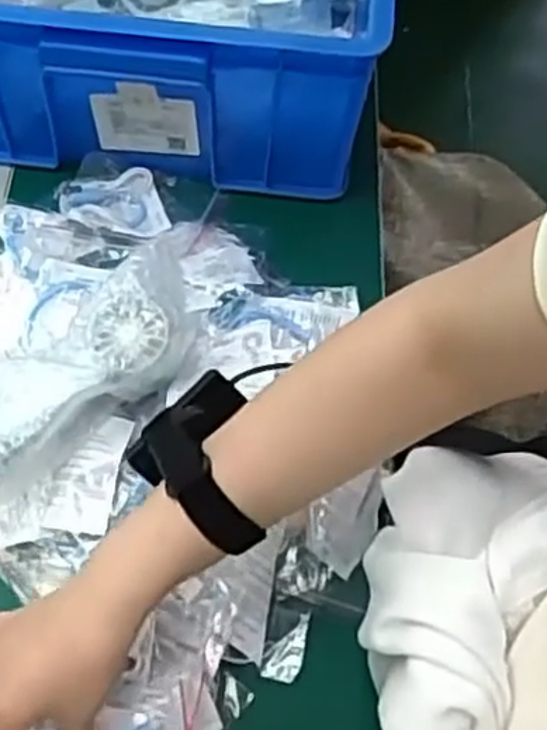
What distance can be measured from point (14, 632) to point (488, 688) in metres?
0.22

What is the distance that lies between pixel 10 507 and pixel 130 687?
0.14 meters

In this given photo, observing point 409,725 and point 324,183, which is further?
point 324,183

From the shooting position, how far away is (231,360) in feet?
1.93

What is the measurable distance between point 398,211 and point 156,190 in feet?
1.80

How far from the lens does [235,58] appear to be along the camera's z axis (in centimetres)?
56.0

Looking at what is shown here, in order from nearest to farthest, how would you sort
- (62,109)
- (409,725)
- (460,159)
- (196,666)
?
(409,725) < (196,666) < (62,109) < (460,159)

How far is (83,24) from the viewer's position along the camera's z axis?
21.31 inches

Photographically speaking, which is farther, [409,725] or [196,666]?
[196,666]

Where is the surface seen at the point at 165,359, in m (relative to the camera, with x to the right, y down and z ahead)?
(-0.069, -0.004, 0.546)

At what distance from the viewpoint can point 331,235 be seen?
66.6cm

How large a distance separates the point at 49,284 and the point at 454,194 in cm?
70.9

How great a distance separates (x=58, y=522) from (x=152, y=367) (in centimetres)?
11.4

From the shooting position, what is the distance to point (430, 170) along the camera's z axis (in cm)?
119.5

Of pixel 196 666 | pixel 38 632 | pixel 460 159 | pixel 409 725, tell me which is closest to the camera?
pixel 409 725

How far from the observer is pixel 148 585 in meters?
0.43

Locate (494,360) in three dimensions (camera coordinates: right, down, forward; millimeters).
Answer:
(92, -3, 387)

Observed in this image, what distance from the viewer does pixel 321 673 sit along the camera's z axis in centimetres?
52.9

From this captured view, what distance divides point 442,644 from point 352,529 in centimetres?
17.0

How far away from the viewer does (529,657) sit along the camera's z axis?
0.39 m

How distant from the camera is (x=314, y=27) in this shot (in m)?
0.65

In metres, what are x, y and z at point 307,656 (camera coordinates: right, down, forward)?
(0.018, 0.169, 0.532)

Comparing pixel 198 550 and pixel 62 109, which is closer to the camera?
pixel 198 550
